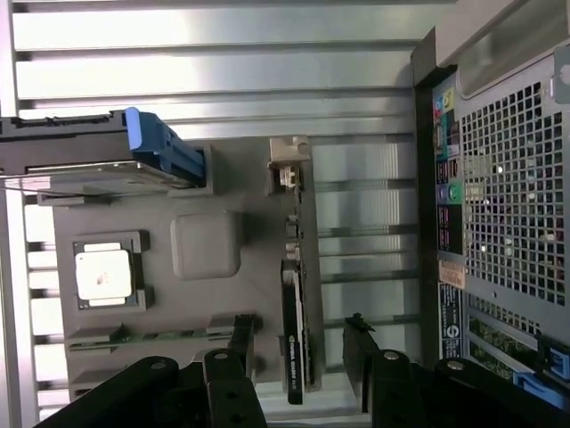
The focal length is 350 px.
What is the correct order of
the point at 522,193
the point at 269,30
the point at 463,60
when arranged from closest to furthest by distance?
the point at 522,193
the point at 463,60
the point at 269,30

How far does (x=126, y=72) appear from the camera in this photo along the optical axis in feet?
0.970

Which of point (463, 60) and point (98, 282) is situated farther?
point (98, 282)

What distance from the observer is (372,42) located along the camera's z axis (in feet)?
0.981

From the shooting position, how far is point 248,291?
11.70 inches

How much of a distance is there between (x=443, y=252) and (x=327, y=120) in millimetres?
145

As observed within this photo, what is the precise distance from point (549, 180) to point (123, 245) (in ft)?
0.933

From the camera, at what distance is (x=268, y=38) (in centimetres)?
29.7

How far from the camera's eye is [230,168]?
0.962ft

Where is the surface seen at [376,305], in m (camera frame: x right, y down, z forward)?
(0.081, 0.076, 0.306)

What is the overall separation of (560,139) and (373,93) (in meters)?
0.165

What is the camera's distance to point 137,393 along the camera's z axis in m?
0.083

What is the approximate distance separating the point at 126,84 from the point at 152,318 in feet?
0.655

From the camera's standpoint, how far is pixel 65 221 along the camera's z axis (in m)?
0.288

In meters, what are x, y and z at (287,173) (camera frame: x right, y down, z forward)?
(0.002, -0.028, 0.217)

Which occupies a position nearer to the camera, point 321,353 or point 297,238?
point 297,238

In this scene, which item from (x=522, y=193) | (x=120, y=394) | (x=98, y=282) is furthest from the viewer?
(x=98, y=282)

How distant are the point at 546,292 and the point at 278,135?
21.3cm

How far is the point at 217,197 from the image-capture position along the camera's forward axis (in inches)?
11.52

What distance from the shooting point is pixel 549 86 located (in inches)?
6.50

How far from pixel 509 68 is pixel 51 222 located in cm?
35.2

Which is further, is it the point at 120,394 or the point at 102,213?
the point at 102,213

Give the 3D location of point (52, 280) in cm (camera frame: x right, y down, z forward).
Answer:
(-19.9, 5.4, 29.9)
